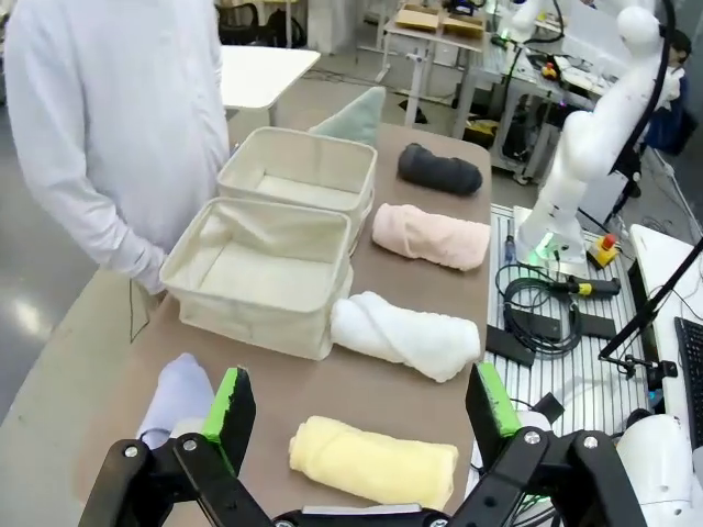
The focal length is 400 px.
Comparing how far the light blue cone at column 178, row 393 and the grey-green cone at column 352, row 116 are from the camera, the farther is the grey-green cone.
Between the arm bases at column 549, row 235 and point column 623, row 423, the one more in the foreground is point column 623, row 423.
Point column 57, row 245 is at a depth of 1878 mm.
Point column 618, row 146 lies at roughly 727 mm from the camera.
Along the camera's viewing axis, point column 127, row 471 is 80 mm out.
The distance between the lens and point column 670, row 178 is 2888 mm.
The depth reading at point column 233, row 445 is 108 mm.
